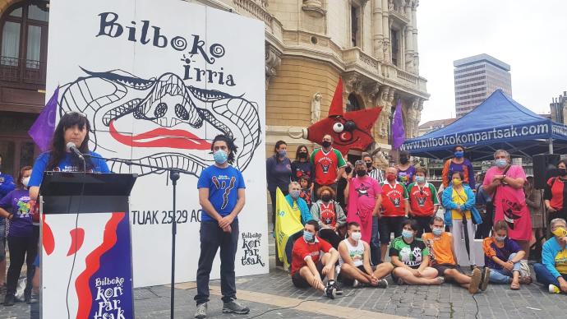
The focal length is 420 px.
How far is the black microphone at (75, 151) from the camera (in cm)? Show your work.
Edge pixels: (68, 142), (83, 160)
Physical size across the view: about 17.2 cm
Size in pixels = sqrt((83 - 68)^2 + (160 - 142)^2) = 23 px
Depth = focal length * physical size / size in pixels = 420 * 17.2 / 23 = 314.1 cm
